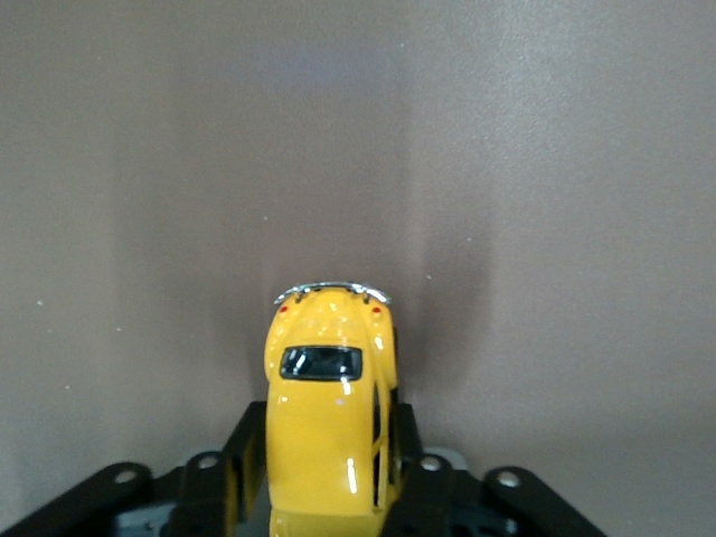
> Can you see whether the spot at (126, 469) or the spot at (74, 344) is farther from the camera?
The spot at (74, 344), by depth.
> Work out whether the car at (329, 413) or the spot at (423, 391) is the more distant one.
I'd go with the spot at (423, 391).
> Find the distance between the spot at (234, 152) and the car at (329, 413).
That's roughly 10.0 centimeters.
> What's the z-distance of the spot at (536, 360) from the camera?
Roughly 15.6 centimeters.
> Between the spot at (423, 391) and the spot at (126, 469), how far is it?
Just about 9.8 centimeters.
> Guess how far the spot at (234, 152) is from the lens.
Maybe 16.2 centimeters.
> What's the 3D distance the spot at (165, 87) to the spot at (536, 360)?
Close to 17.2 centimeters.
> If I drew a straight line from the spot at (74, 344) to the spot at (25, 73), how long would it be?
I get 10.9 centimeters.
